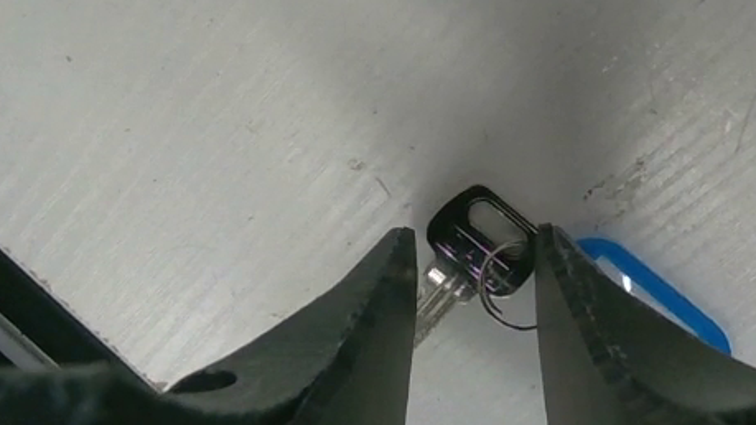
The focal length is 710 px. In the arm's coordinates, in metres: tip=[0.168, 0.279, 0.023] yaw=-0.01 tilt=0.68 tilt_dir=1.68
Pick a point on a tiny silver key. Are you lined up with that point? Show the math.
Tiny silver key: pixel (473, 223)
Where the gripper would land if lowered vertically: (478, 226)
Gap right in the picture ≈ -0.001 m
Gap up in the picture ≈ 0.000 m
Picture right, in the arm's axes = (cos(yaw), sin(yaw)) = (cos(-0.01), sin(-0.01)) = (1.000, -0.010)
Picture up, in the arm's axes = (-sin(yaw), cos(yaw)) = (0.010, 1.000)
Move = gap right × picture right + gap up × picture up = -0.001 × (1.000, -0.010) + 0.000 × (0.010, 1.000) = (-0.001, 0.000) m
Target = tip + move = (0.168, 0.279) + (-0.001, 0.000) = (0.167, 0.279) m
Length of the move = √((-0.001)² + 0.000²) = 0.001 m
Lined up (within 0.02 m)? 0.001 < 0.02, so yes
